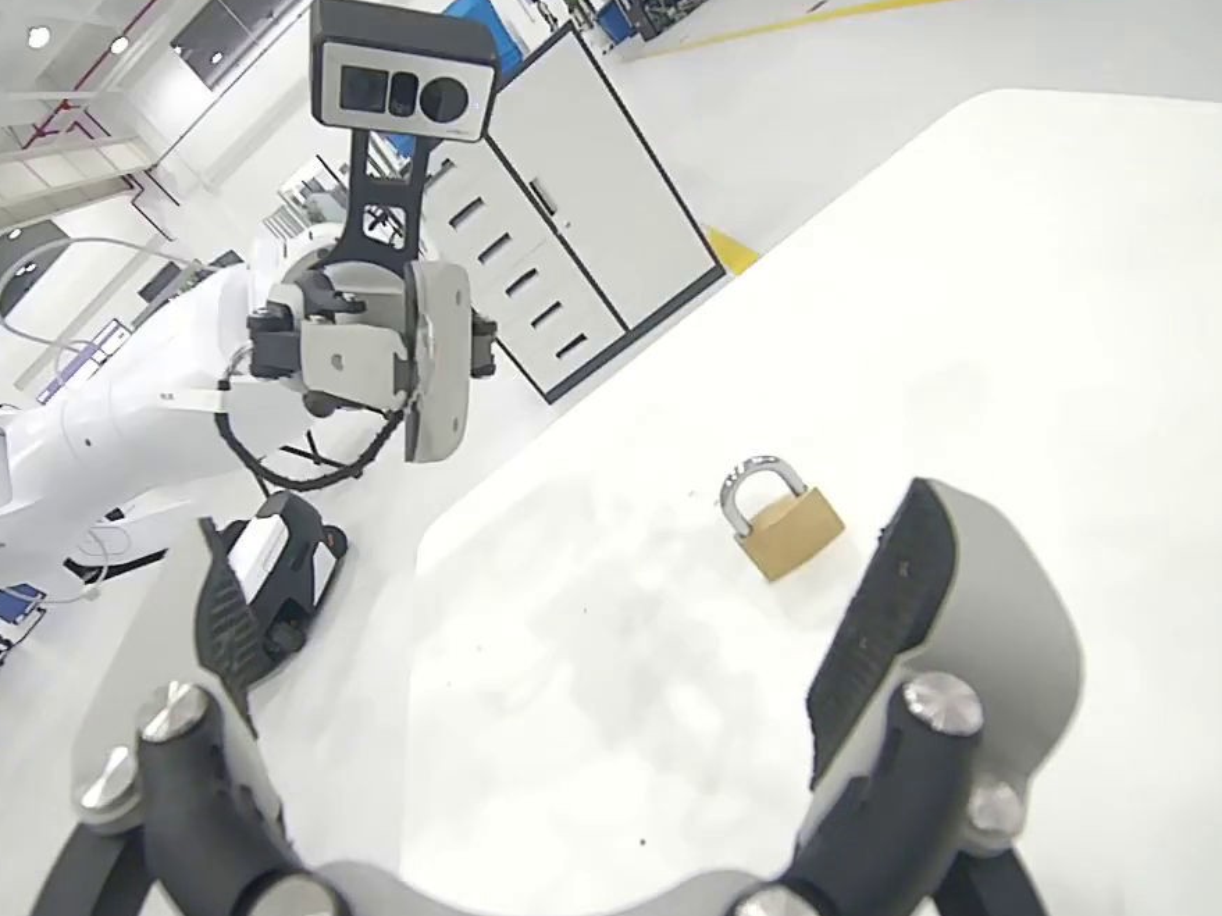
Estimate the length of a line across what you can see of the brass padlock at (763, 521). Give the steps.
Actual size ≈ 4.0 cm
Opposite edges: (738, 541), (807, 487)
Apparent size = √((807 - 738)² + (541 - 487)²) = 88 px
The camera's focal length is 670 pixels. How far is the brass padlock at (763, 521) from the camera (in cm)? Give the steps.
Distance from the camera = focal length × actual size / apparent size = 670 × 4.0 / 88 = 30.5 cm
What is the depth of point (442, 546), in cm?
58.9
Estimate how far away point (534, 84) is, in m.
1.610
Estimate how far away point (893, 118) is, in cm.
215.6
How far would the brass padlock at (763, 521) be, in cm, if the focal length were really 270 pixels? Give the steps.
Distance from the camera = focal length × actual size / apparent size = 270 × 4.0 / 88 = 12.3 cm
